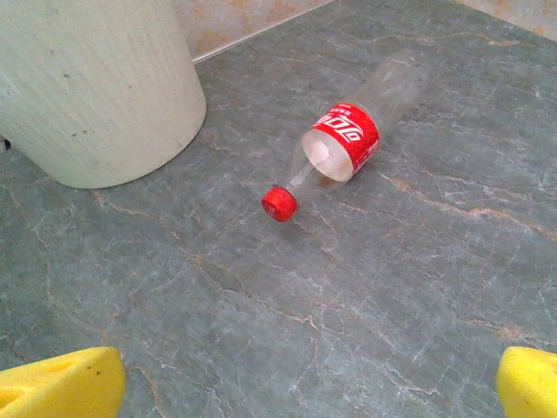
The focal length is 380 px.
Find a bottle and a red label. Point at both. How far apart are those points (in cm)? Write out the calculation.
Bottle: at (329, 154), depth: about 33.9 cm
Red label: at (347, 123), depth: about 34.6 cm
Offset across the image: about 3.4 cm
Depth offset = 34.6 - 33.9 = 0.7 cm
Total distance = sqrt(offset across the image^2 + depth offset^2) = sqrt(3.4^2 + 0.7^2) = 3.5 cm
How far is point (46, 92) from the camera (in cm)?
32.6
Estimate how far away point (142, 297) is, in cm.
33.7
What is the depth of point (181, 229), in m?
0.379
